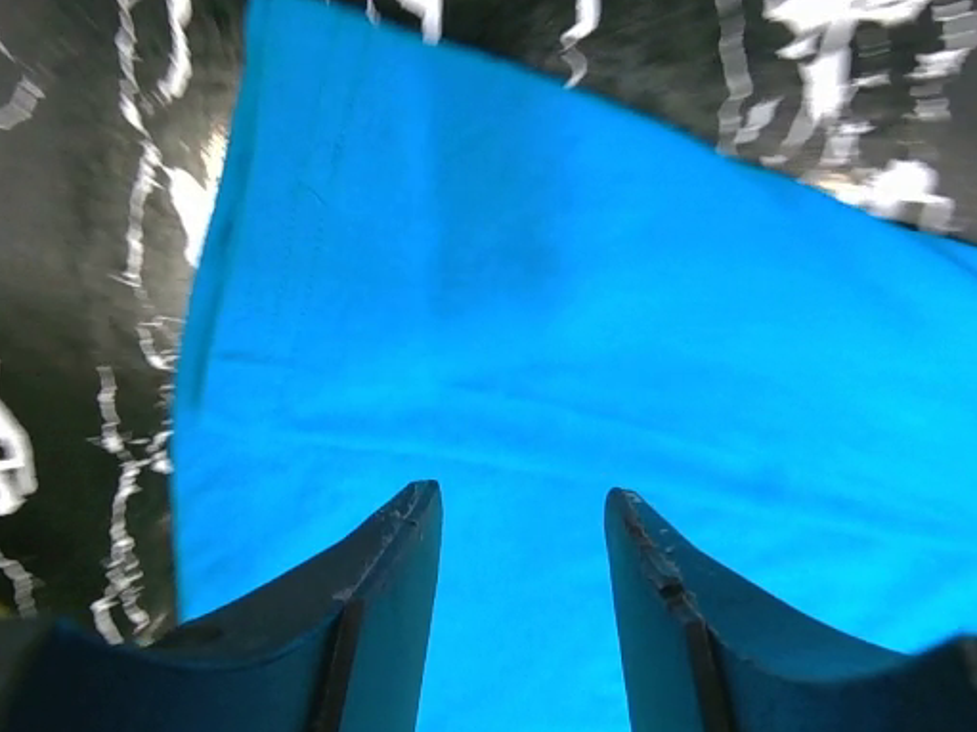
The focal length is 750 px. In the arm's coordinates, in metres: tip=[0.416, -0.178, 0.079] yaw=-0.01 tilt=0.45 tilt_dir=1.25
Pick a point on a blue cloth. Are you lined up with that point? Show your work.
Blue cloth: pixel (484, 283)
Where the gripper would land: (492, 378)
Offset right in the picture ≈ -0.002 m
Offset up in the picture ≈ 0.028 m
Picture right, in the arm's axes = (cos(yaw), sin(yaw)) = (cos(-0.01), sin(-0.01)) = (1.000, -0.010)
Picture up, in the arm's axes = (-sin(yaw), cos(yaw)) = (0.010, 1.000)
Move = offset right × picture right + offset up × picture up = -0.002 × (1.000, -0.010) + 0.028 × (0.010, 1.000) = (-0.002, 0.028) m
Target = tip + move = (0.416, -0.178) + (-0.002, 0.028) = (0.414, -0.150) m
Distance to move = √((-0.002)² + 0.028²) = 0.028 m
Lined up (within 0.02 m)? 0.028 ≥ 0.02, so no
